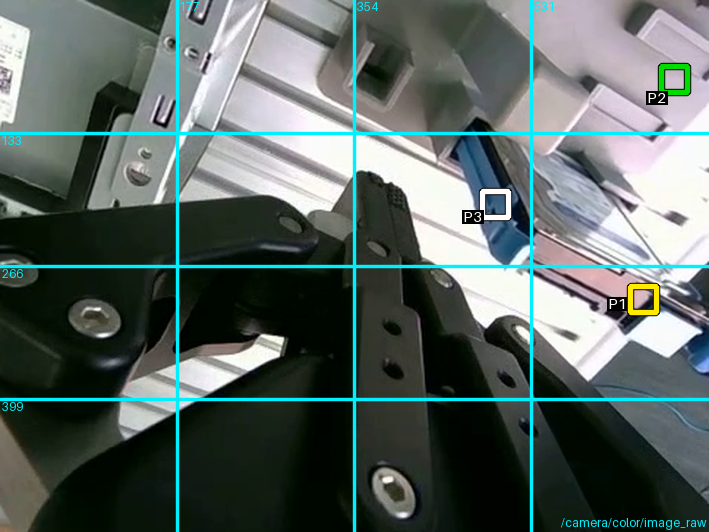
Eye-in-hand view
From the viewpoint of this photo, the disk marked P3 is 26 centimeters away.
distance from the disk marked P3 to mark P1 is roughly 7 centimeters
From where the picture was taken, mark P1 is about 26 centimeters away.
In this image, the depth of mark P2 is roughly 35 centimeters.
